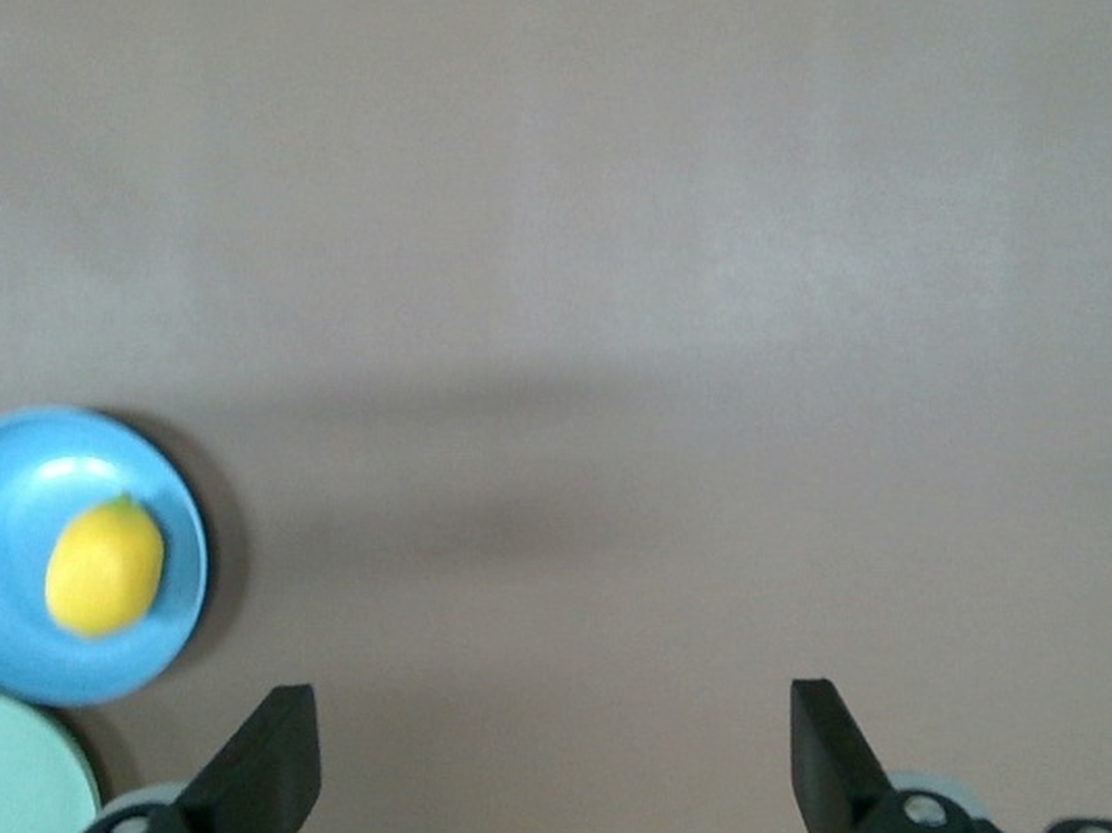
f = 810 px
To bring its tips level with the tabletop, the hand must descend 375 millimeters.
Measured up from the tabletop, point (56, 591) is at 52 millimeters.
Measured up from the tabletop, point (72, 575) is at 52 millimeters.
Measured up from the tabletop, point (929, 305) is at 0 millimeters.
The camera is 531 millimeters above the tabletop.
